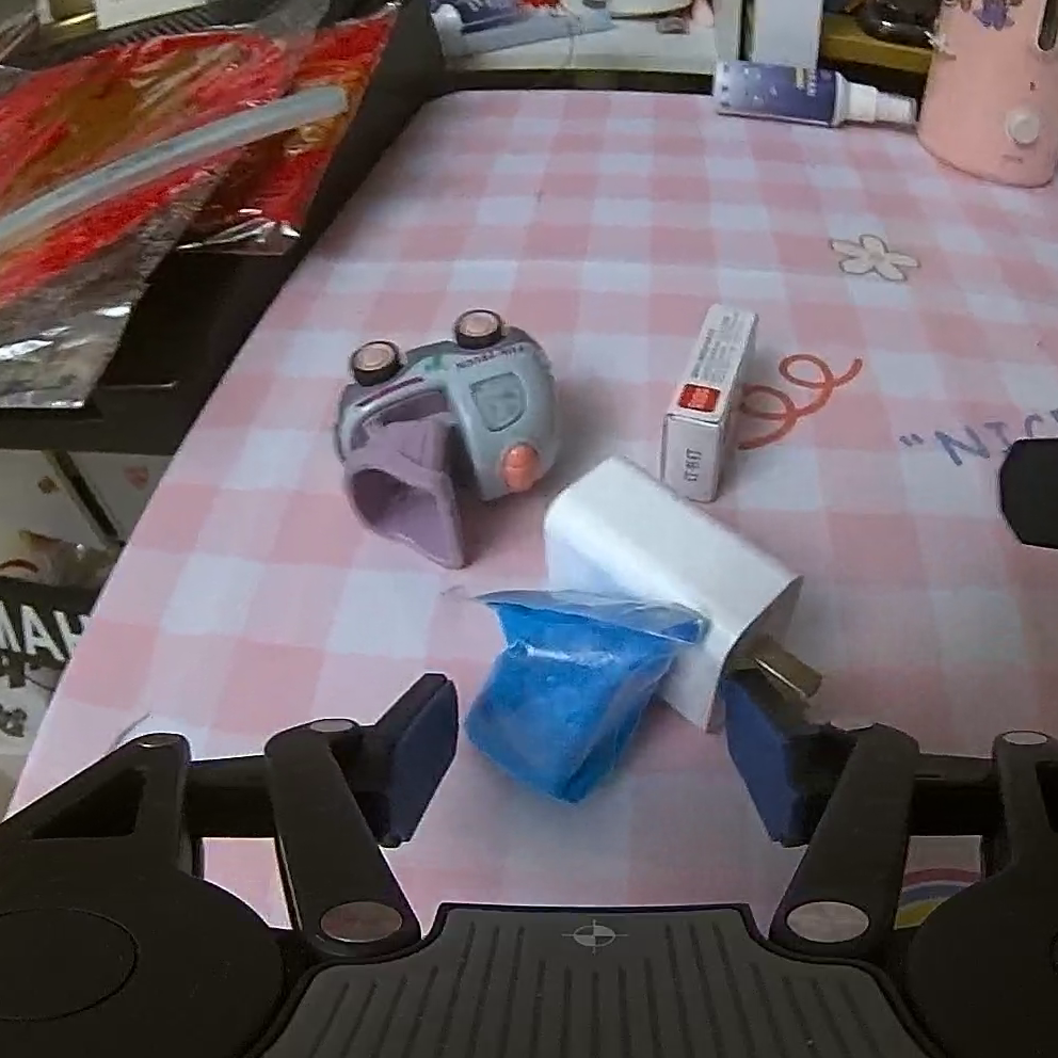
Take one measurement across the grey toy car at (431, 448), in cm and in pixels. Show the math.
Actual size ≈ 5.8 cm
Edges: (342, 477), (556, 410)
Apparent size = √((556 − 342)² + (477 − 410)²) = 224 px
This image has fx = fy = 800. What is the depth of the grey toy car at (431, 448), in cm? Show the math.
Depth = focal length × actual size ÷ apparent size = 800 × 5.8 ÷ 224 = 20.7 cm
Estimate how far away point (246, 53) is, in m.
0.337
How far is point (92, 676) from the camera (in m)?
0.187
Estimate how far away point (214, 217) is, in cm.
28.2
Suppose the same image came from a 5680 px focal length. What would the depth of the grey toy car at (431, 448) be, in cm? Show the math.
Depth = focal length × actual size ÷ apparent size = 5680 × 5.8 ÷ 224 = 147.1 cm
